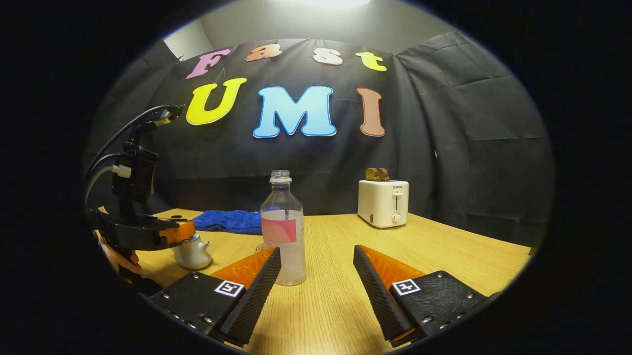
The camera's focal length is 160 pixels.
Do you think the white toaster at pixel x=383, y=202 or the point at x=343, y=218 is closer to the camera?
the white toaster at pixel x=383, y=202
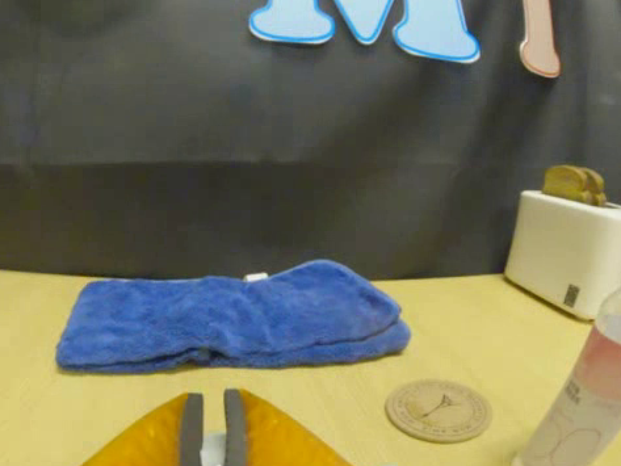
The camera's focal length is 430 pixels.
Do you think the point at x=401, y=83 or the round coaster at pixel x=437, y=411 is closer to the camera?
the round coaster at pixel x=437, y=411
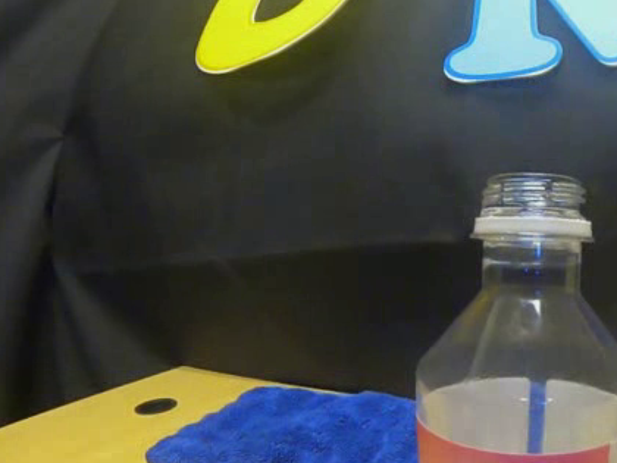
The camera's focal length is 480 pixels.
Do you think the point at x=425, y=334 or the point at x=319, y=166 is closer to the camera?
the point at x=425, y=334
